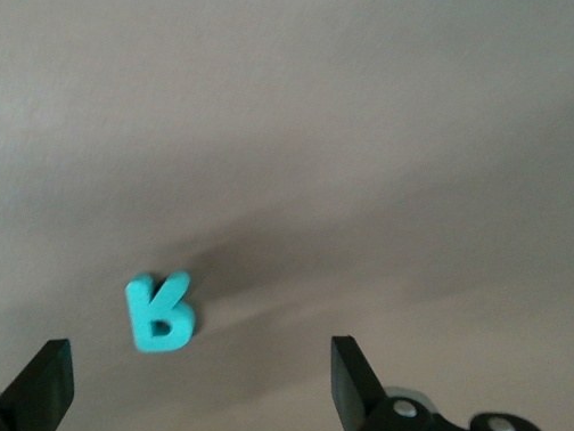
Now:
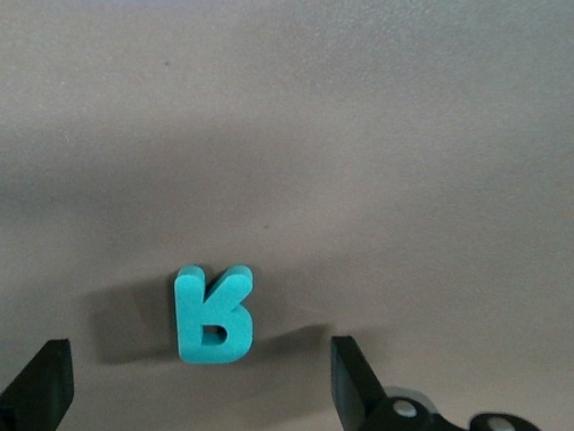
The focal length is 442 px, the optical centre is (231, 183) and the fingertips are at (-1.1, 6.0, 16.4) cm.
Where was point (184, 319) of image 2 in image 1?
[135, 318]
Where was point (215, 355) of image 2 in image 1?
[164, 344]
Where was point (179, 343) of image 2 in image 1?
[134, 337]
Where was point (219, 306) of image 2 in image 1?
[161, 305]
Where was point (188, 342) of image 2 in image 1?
[141, 336]
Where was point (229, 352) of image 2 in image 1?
[174, 342]
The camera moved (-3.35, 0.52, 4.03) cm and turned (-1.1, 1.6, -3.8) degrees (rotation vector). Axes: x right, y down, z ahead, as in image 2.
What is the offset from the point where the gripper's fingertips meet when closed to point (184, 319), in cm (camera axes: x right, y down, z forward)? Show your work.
Match in image 1: (135, 318)
Lens distortion: small
Without the rotation = (135, 318) rotated by (1.1, -1.6, 3.8) degrees = (114, 303)
Shift in x = 114 − 184 = -70 px
Pixels from centre = 114 − 231 = -117 px
Depth = (focal length × move right − pixels from centre × move ahead) ÷ shift = (442 × (-3.35) − (-117) × 4.03) ÷ (-70) = (-1480.7 − (-471.51)) ÷ (-70) = -1009.19 ÷ (-70) = 14.4 cm
Right of the camera = (x − centre x) × depth ÷ focal length = (184 − 231) × 14.4 ÷ 442 = -1.5 cm
Down from the camera = (y − centre y) × depth ÷ focal length = (319 − 183) × 14.4 ÷ 442 = 4.4 cm
From the fingertips = (right, down, depth) − fingertips = (-1.5, 4.4, 14.4) − (-1.1, 6.0, 16.4) = (-0.4, -1.6, -2.0) cm
Between the fingers? maybe
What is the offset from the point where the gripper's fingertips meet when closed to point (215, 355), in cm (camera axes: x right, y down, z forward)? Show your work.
Match in image 1: (164, 344)
Lens distortion: small
Without the rotation = (164, 344) rotated by (1.1, -1.6, 3.8) degrees = (142, 330)
Shift in x = 142 − 215 = -73 px
Pixels from centre = 142 − 231 = -89 px
Depth = (focal length × move right − pixels from centre × move ahead) ÷ shift = (442 × (-3.35) − (-89) × 4.03) ÷ (-73) = (-1480.7 − (-358.67)) ÷ (-73) = -1122.03 ÷ (-73) = 15.4 cm
Right of the camera = (x − centre x) × depth ÷ focal length = (215 − 231) × 15.4 ÷ 442 = -0.6 cm
Down from the camera = (y − centre y) × depth ÷ focal length = (355 − 183) × 15.4 ÷ 442 = 6.0 cm
From the fingertips = (right, down, depth) − fingertips = (-0.6, 6.0, 15.4) − (-1.1, 6.0, 16.4) = (0.5, 0.0, -1.0) cm
Between the fingers? yes
